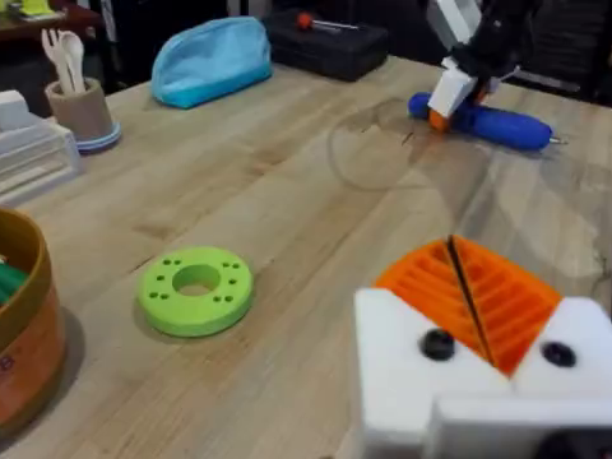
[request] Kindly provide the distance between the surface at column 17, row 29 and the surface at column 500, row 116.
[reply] Around 1.263 m.
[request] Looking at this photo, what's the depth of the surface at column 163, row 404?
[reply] Around 0.310 m.
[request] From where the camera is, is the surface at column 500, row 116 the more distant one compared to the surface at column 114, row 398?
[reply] Yes.
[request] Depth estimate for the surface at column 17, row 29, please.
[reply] Around 1.268 m.
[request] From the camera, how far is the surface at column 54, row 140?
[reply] Around 0.499 m.
